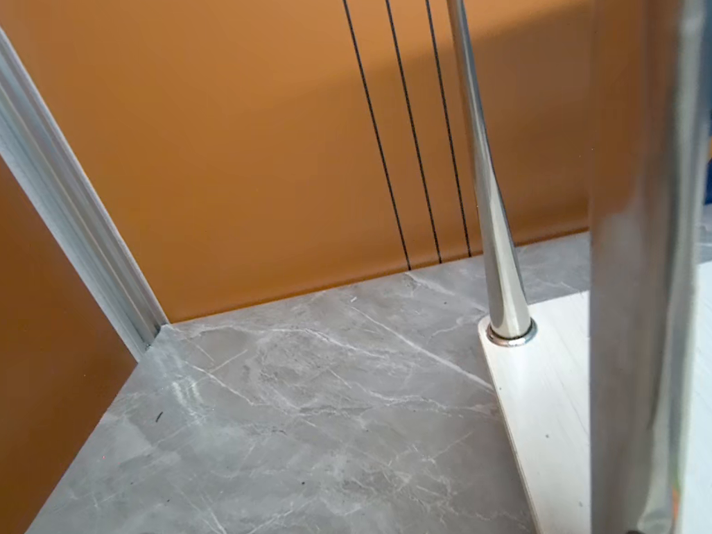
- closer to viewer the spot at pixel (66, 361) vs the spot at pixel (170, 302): The spot at pixel (66, 361)
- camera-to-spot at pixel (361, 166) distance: 51.0 cm
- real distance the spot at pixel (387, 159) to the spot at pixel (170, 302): 32.7 cm
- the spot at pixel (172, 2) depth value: 45.6 cm
